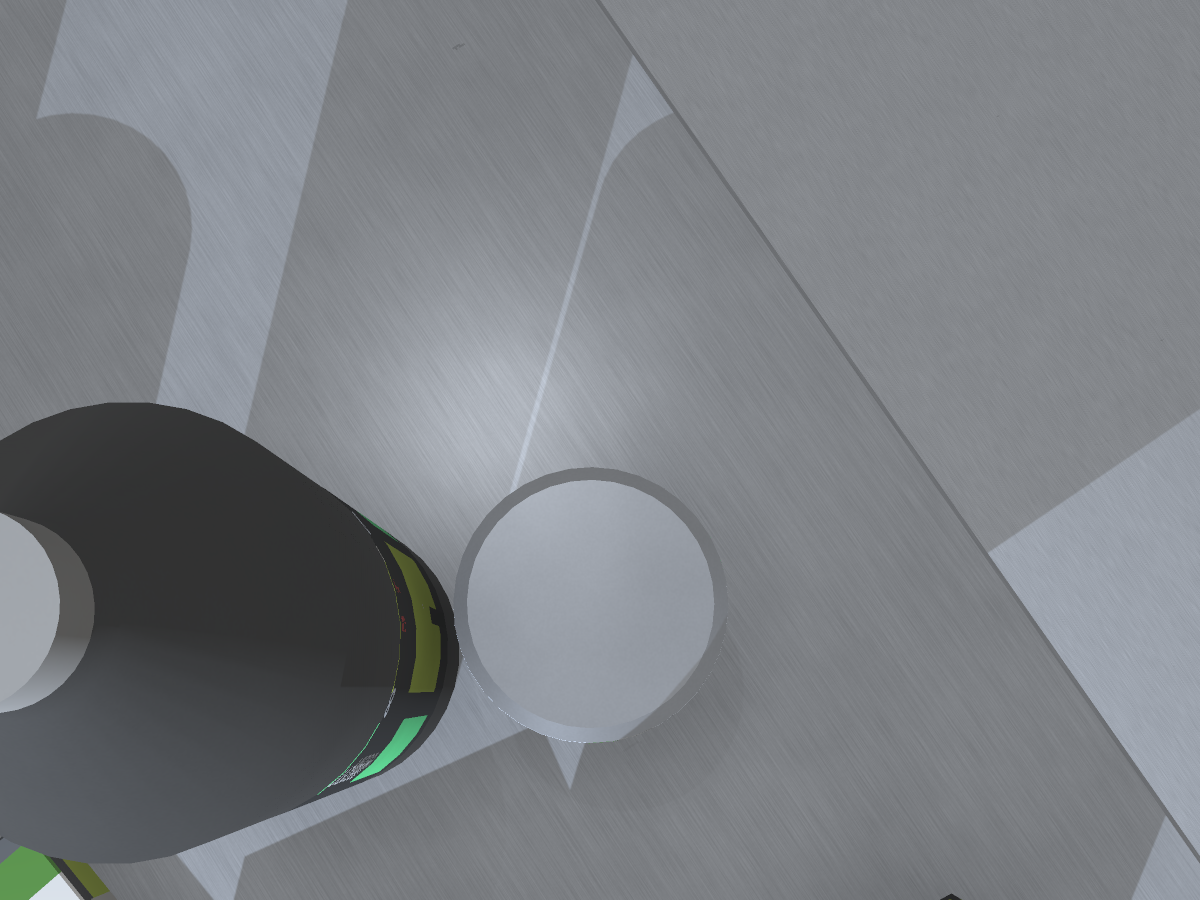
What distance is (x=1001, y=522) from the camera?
1.49 metres

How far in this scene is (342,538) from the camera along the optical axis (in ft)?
1.07

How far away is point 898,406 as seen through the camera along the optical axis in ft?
4.95

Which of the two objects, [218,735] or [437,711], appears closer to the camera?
[218,735]

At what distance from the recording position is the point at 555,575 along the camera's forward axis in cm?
43.4

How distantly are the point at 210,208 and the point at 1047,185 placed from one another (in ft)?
3.73

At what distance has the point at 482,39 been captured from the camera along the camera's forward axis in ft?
1.87

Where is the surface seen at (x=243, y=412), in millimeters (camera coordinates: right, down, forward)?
(-121, -13, 552)

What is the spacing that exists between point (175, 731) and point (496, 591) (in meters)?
0.16

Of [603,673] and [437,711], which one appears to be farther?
[437,711]

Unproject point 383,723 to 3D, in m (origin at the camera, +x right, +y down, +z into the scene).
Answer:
(-0.052, 0.066, 0.391)

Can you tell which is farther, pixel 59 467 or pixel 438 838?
pixel 438 838

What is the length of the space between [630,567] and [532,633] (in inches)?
1.24

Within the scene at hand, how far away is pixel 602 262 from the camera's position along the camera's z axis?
0.56 metres

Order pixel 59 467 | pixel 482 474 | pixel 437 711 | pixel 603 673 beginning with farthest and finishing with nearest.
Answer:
pixel 482 474 → pixel 437 711 → pixel 603 673 → pixel 59 467

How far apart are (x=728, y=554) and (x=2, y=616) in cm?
33.8

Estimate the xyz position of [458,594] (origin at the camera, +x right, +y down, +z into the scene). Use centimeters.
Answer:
(-3.8, 3.9, 43.6)

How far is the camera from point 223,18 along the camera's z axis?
57.2cm

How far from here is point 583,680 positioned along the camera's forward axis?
42.9 cm

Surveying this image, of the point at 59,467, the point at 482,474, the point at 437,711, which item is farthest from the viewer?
the point at 482,474

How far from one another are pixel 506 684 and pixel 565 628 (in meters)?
0.02

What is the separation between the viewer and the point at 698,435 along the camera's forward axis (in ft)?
1.80

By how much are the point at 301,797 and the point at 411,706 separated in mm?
82
